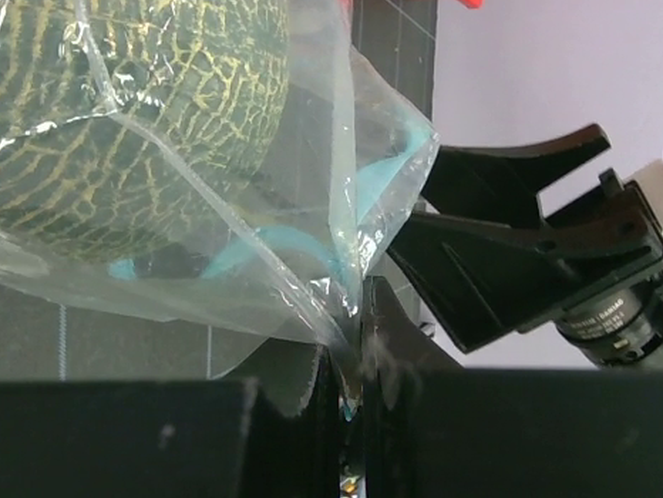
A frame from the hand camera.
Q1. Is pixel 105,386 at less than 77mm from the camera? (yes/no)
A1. yes

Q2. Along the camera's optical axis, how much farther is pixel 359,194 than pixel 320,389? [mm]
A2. about 88mm

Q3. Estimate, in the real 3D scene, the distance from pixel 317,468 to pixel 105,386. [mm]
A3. about 32mm

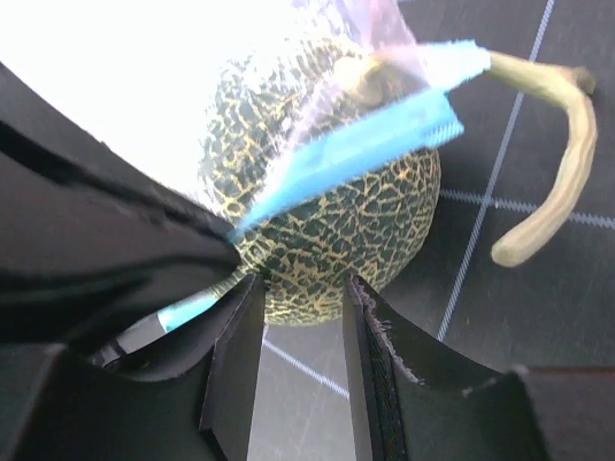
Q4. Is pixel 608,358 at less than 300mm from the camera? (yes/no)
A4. yes

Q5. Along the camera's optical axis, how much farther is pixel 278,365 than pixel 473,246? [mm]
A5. about 66mm

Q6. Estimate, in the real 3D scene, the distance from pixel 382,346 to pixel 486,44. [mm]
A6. about 183mm

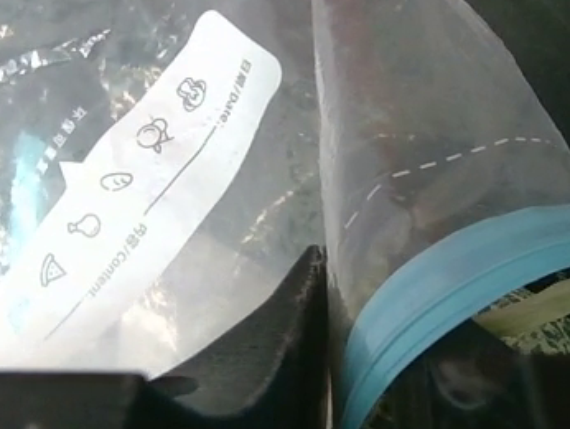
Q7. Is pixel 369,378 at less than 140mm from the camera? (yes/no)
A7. yes

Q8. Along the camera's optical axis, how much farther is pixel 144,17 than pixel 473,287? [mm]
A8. about 157mm

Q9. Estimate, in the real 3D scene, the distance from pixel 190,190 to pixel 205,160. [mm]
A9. about 14mm

